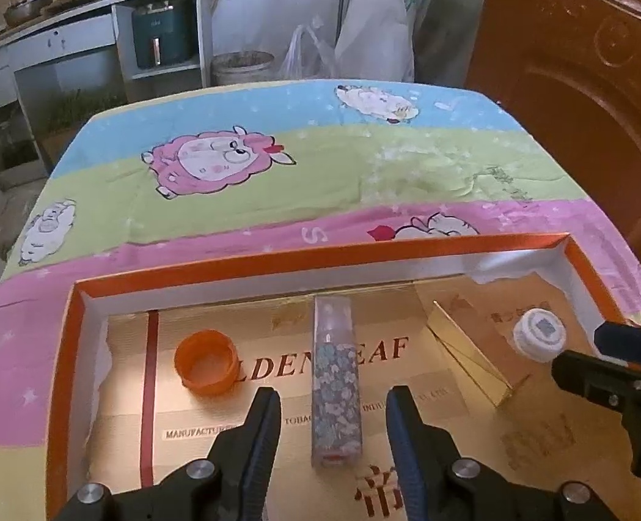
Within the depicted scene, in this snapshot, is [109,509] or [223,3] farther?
[223,3]

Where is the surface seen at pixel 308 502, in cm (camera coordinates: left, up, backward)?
(0.6, -9.7, -12.9)

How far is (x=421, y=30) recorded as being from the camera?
1251 mm

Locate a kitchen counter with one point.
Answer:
(83,37)

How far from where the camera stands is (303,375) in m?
0.170

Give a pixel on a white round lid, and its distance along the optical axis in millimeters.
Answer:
[539,334], 176 millimeters

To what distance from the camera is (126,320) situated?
0.187m

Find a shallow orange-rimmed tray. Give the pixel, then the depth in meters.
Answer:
[315,261], 0.190 meters

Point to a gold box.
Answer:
(473, 362)

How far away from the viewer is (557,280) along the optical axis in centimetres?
21.5

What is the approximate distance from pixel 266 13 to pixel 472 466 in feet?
6.340

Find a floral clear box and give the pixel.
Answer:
(333, 402)

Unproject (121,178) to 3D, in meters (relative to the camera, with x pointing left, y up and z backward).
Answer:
(0.171, 0.075, -0.288)

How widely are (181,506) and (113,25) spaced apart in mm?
1548

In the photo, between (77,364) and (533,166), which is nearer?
(77,364)

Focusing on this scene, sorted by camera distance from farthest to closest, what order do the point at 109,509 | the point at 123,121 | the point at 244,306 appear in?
1. the point at 123,121
2. the point at 244,306
3. the point at 109,509

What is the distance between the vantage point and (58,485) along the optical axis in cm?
10.5

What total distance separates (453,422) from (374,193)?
0.174 m

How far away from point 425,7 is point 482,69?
0.627m

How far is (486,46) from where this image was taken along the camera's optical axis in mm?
752

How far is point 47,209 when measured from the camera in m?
0.263

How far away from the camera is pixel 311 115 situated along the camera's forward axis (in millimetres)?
364

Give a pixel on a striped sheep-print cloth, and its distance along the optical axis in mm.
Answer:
[278, 178], 285 mm
